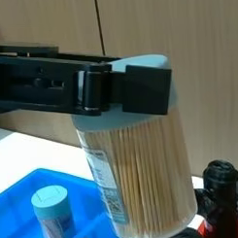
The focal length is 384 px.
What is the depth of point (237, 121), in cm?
60.3
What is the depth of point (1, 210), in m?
0.56
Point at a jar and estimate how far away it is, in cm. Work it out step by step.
Pixel: (139, 175)
Edges: (97, 183), (187, 158)
Size in pixels = sqrt((187 - 97)^2 + (183 - 158)^2) = 93 px
True size ≈ 4.4 cm
Distance = focal length * true size / size in pixels = 384 * 4.4 / 93 = 18.2 cm
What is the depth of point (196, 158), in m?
0.68
